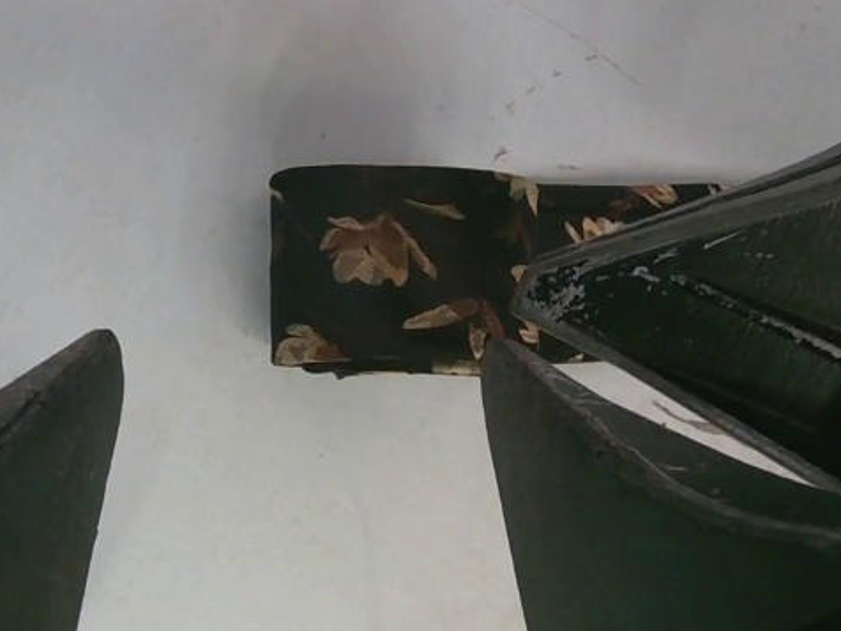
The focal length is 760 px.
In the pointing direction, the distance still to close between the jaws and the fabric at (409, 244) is 56 mm.
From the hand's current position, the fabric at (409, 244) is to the right.
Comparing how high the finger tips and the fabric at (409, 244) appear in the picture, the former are lower.
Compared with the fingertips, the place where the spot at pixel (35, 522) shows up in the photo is lower.
